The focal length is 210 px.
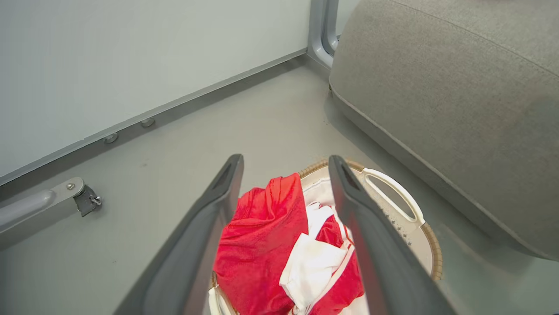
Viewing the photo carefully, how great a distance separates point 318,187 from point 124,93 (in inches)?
19.84

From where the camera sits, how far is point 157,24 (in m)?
0.44

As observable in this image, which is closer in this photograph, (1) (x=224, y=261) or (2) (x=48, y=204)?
(1) (x=224, y=261)

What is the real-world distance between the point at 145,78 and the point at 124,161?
0.24 meters

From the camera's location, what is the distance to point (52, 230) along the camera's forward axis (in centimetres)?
46.8

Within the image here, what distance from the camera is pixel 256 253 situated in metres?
0.31

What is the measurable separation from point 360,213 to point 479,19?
40.0cm

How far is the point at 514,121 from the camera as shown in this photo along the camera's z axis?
0.27 m

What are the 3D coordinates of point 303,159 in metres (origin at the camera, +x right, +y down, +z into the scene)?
(0.064, -0.018, 0.573)

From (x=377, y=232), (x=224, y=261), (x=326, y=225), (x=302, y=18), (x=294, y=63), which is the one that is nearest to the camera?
(x=377, y=232)

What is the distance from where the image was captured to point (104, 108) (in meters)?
0.49

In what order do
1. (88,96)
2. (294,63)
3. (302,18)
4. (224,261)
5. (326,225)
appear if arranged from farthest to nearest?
(294,63) → (302,18) → (88,96) → (326,225) → (224,261)

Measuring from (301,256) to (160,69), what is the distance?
526mm

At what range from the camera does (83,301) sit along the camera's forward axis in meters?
0.39

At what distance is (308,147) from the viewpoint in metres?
0.59

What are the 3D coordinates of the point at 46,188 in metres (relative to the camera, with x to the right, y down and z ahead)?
(-0.617, 0.057, 0.524)

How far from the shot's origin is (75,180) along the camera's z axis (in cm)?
45.3

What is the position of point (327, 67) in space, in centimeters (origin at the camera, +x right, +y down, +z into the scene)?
(15.7, -32.6, 69.3)

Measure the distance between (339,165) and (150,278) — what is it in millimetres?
89

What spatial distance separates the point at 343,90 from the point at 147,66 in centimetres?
46.5

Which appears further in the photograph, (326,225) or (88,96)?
(88,96)

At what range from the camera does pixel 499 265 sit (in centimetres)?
42.1

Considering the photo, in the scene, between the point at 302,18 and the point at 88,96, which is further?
the point at 302,18
